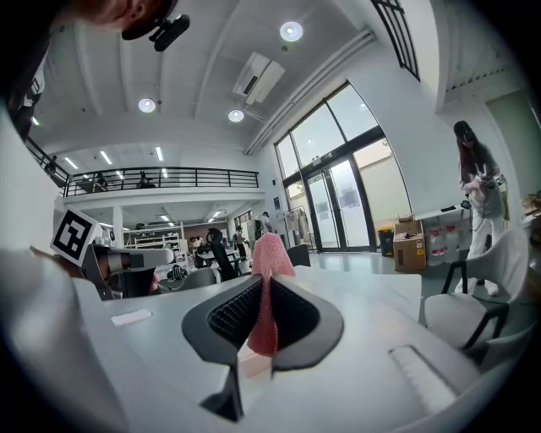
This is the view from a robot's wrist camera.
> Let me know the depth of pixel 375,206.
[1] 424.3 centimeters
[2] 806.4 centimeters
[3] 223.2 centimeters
3
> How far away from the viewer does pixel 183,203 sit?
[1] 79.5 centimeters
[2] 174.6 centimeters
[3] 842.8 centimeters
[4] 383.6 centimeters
4
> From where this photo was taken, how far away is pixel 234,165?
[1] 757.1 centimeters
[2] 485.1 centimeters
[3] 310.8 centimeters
2
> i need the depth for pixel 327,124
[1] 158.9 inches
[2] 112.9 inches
2
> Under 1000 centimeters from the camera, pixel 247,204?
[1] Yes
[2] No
1
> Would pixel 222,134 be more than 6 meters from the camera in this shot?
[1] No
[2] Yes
1
